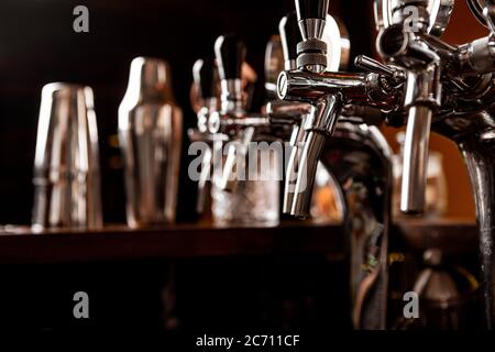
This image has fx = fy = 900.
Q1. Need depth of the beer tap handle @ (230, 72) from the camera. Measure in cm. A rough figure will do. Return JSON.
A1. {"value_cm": 108}

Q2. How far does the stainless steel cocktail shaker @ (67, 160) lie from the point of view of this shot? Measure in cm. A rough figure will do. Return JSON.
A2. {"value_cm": 135}

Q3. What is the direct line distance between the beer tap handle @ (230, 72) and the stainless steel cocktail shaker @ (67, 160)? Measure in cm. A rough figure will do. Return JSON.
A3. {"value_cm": 38}

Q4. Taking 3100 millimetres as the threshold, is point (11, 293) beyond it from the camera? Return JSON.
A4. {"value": false}

